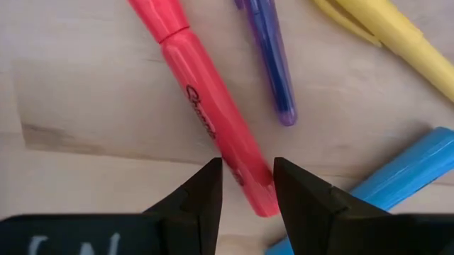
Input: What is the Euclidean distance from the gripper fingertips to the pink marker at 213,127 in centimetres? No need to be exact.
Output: 3 centimeters.
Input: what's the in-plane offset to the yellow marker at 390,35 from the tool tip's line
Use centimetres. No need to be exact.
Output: Right: 6 centimeters, then up: 6 centimeters.
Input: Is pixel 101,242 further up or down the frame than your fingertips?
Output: In the frame, pixel 101,242 appears further down.
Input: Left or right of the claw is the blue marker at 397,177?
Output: Right.
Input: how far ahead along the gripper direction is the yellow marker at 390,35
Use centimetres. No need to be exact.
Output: 1 centimeter.
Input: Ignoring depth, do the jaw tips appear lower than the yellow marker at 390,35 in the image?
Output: Yes.
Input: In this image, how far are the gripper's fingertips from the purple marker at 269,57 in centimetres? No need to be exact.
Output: 5 centimeters.
